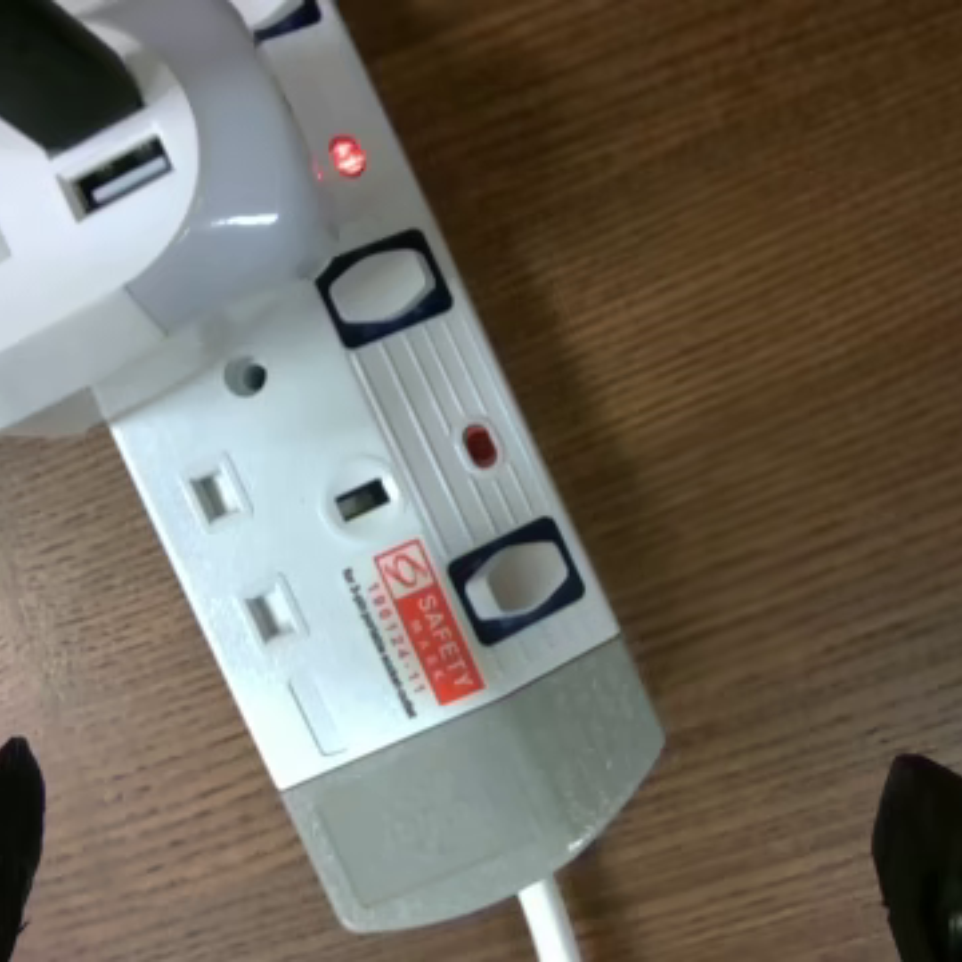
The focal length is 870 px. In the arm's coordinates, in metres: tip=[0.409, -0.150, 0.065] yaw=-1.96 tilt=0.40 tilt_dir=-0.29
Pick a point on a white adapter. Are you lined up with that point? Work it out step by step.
White adapter: at (142, 255)
Where the gripper would land: (473, 676)
Gap right in the picture ≈ -0.041 m
Gap up in the picture ≈ 0.063 m
Picture right, in the arm's axes = (cos(yaw), sin(yaw)) = (cos(-1.96), sin(-1.96)) = (-0.379, -0.925)
Picture up, in the arm's axes = (-sin(yaw), cos(yaw)) = (0.925, -0.379)
Move = gap right · picture right + gap up · picture up = -0.041 · (-0.379, -0.925) + 0.063 · (0.925, -0.379) = (0.074, 0.014) m
Goal = tip + move = (0.409, -0.150) + (0.074, 0.014) = (0.483, -0.136) m
Distance to move = √(0.074² + 0.014²) = 0.075 m
Lined up (within 0.02 m)? 0.075 ≥ 0.02, so no
